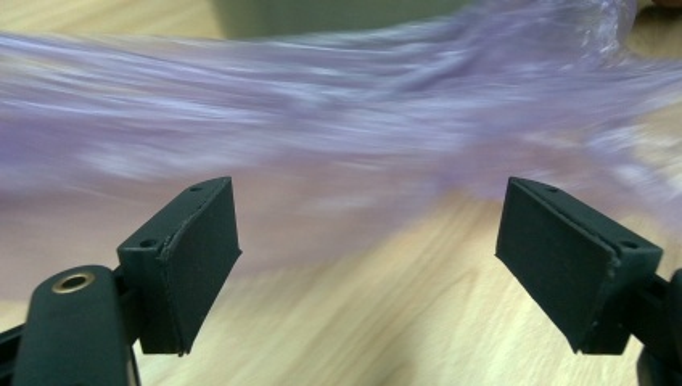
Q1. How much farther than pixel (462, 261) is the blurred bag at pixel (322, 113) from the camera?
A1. That's about 2.1 in.

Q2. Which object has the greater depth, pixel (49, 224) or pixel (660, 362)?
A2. Pixel (49, 224) is further.

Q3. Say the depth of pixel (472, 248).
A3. 6.2 in from the camera.

